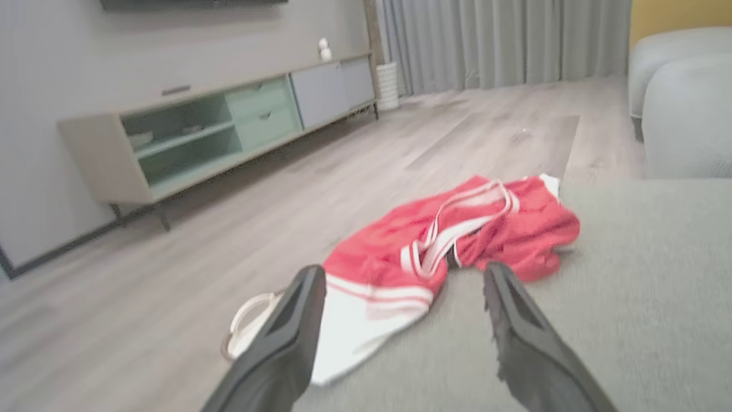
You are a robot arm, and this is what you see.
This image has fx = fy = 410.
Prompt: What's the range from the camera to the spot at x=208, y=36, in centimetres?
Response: Around 243.0 centimetres.

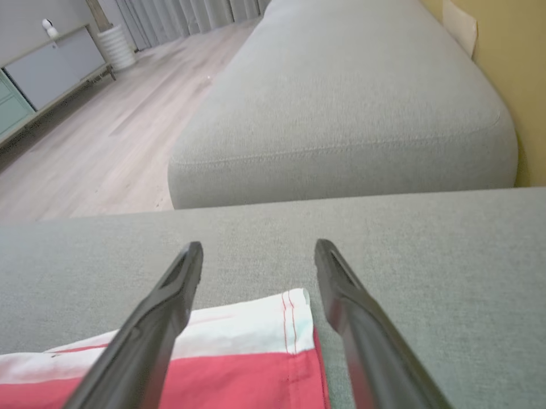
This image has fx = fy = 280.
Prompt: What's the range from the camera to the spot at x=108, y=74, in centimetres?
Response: Around 289.6 centimetres.

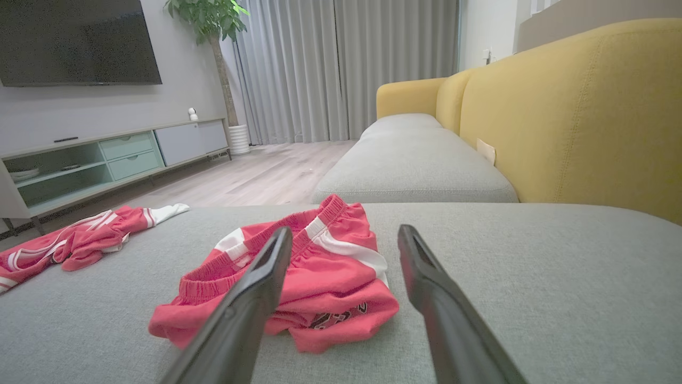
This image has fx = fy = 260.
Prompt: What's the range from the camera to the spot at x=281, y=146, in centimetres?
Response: Around 388.2 centimetres.

